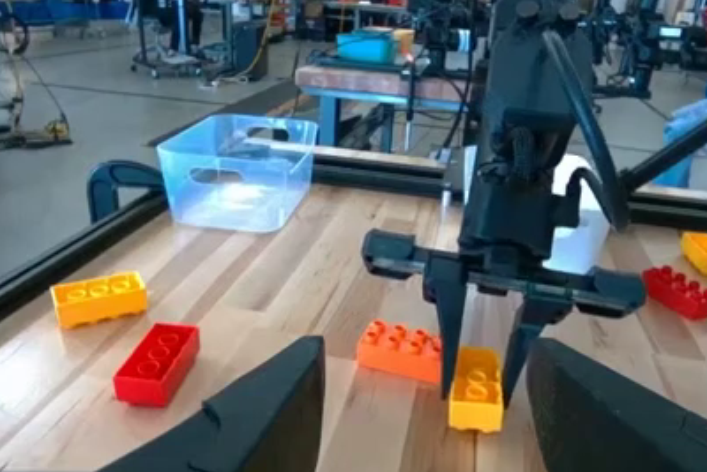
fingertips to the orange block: 0.298 m.
